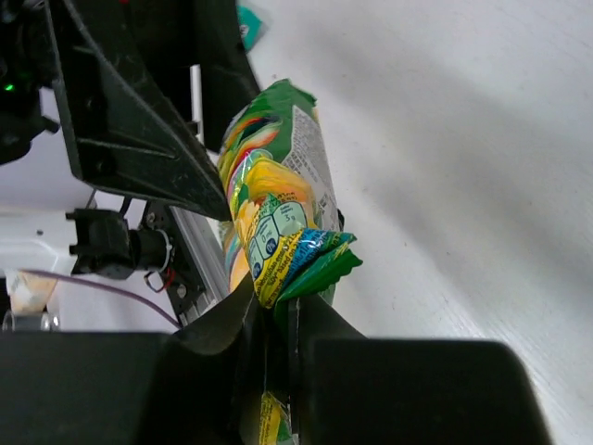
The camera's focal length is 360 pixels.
1. depth check: the surface at [291, 153] vs the surface at [379, 57], which is farther
a) the surface at [379, 57]
b) the surface at [291, 153]
a)
2. Could you estimate how far the surface at [94, 299] is from the camera?
a) 76.5 cm
b) 42.2 cm
a)
3. Find the distance between the surface at [88, 25] and the camera.
a) 8.0 cm
b) 24.7 cm
c) 43.4 cm
d) 14.0 cm
d)
4. what depth is the surface at [471, 151] at
a) 29.3 cm
b) 41.6 cm
c) 83.6 cm
d) 58.9 cm
a)
5. Is the surface at [405, 156] further away from the camera than the surface at [278, 337]?
a) No
b) Yes
b)
6. Estimate the distance that separates the surface at [471, 151] and the surface at [94, 299].
a) 33.9 cm
b) 51.2 cm
c) 77.1 cm
c)
